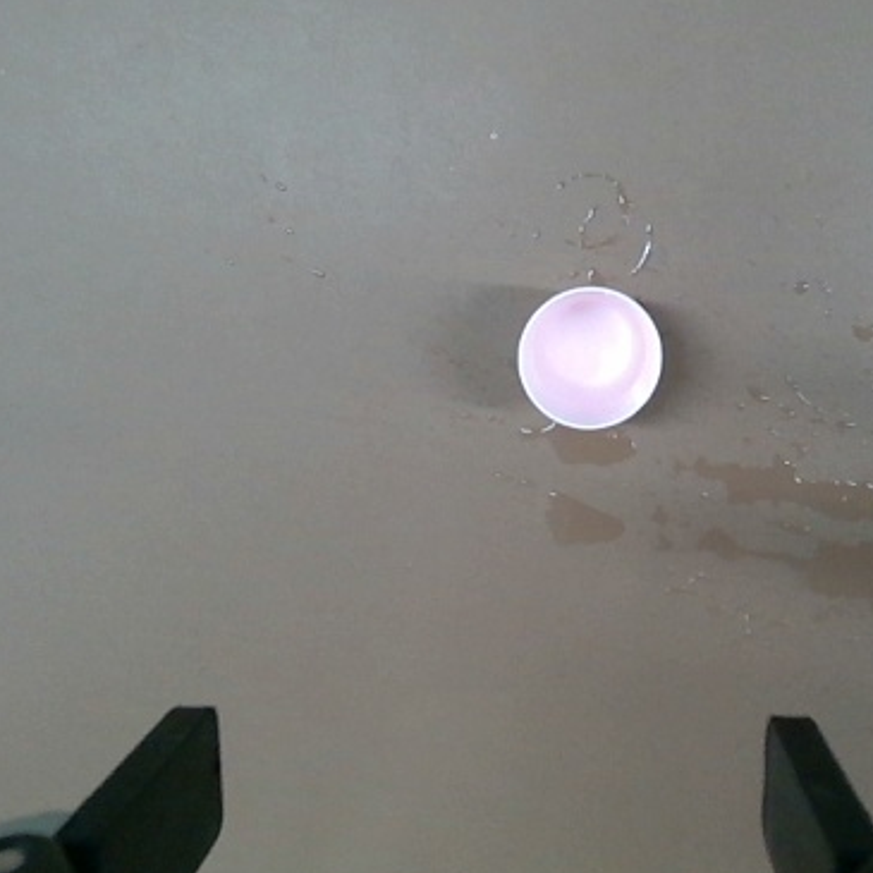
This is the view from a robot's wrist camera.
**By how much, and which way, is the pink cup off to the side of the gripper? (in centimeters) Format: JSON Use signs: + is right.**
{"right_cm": 3.1}

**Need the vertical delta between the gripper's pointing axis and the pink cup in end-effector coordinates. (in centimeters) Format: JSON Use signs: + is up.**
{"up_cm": 6.9}

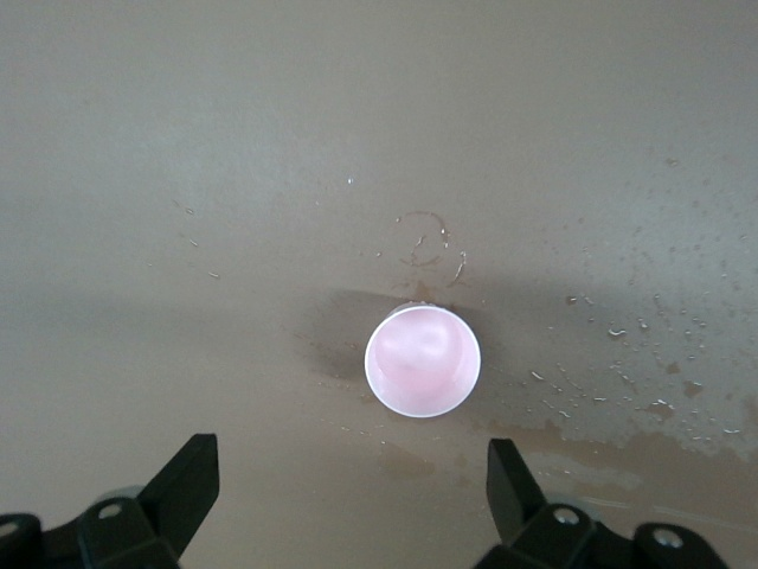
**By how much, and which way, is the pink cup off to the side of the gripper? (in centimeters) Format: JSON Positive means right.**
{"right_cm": 4.2}

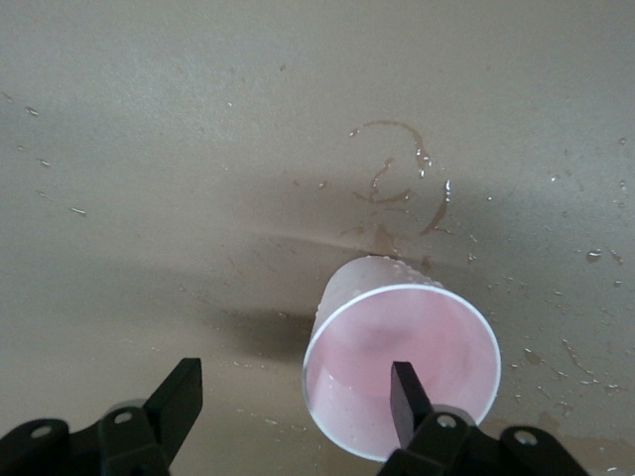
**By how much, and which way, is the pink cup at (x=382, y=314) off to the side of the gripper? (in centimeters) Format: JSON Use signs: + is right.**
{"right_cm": 4.6}

